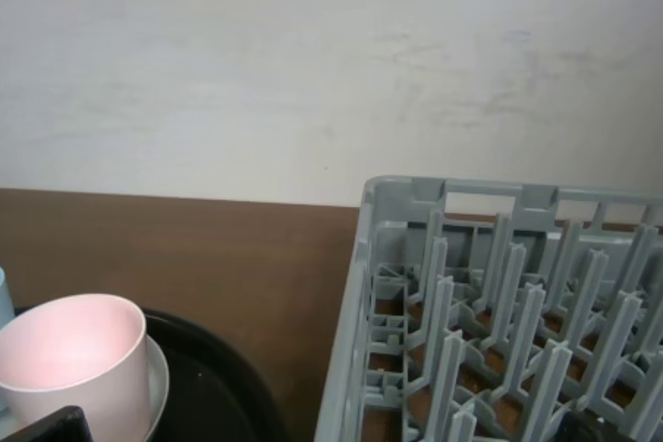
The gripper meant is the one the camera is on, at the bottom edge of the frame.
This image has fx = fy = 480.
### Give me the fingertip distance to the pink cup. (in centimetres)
23.3 centimetres.

